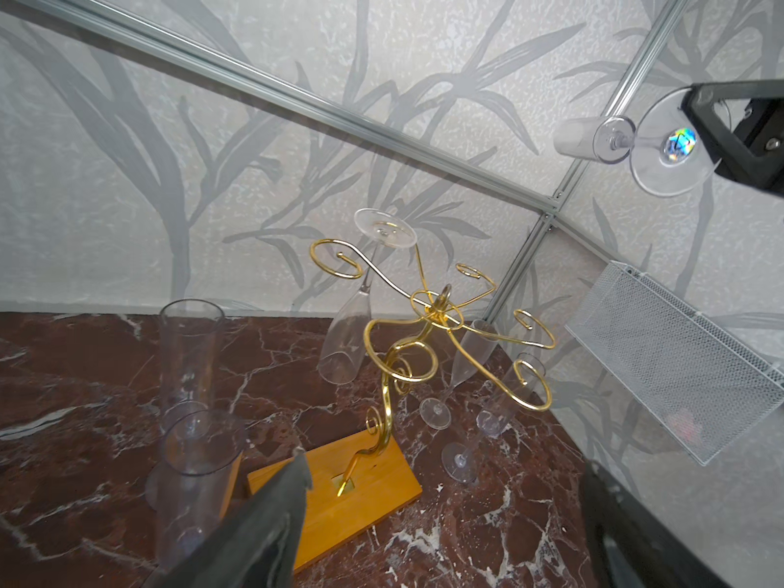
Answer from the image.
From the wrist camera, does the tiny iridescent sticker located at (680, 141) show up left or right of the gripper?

right

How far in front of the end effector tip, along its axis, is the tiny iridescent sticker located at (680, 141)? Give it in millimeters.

206

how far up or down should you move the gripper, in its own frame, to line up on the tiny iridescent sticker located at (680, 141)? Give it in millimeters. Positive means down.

-72

